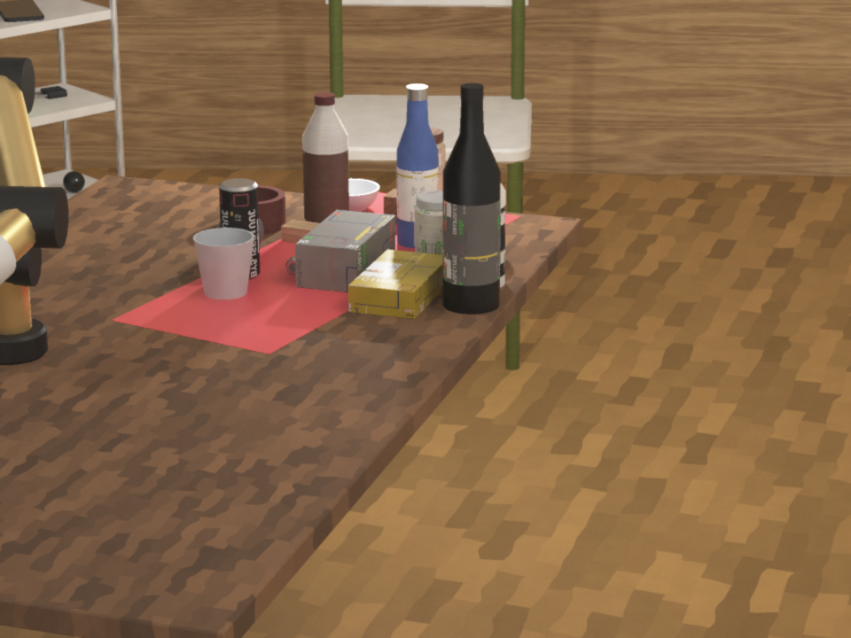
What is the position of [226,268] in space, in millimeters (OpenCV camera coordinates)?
(-266, -68, 3089)

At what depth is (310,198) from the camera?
3.374 m

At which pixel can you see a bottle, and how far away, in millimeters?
[471, 214], 3007 millimeters

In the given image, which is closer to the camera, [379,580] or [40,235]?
[40,235]

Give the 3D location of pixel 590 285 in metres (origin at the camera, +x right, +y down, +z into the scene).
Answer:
(0.366, -0.074, 5.113)

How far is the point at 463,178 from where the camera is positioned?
9.819 feet

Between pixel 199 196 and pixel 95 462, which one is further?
pixel 199 196

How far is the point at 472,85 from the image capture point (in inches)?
117.69

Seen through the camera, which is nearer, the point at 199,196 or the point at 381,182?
the point at 199,196

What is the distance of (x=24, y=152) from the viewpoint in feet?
8.652

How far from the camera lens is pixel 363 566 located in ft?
12.439

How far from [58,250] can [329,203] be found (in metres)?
0.397

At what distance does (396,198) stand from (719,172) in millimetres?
2646

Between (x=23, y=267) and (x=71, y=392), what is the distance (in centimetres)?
17.5

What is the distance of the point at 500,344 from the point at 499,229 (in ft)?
5.686

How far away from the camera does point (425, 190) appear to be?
3.290 metres

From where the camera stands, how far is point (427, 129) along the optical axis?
129.01 inches

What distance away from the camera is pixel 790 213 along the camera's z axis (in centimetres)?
560.9
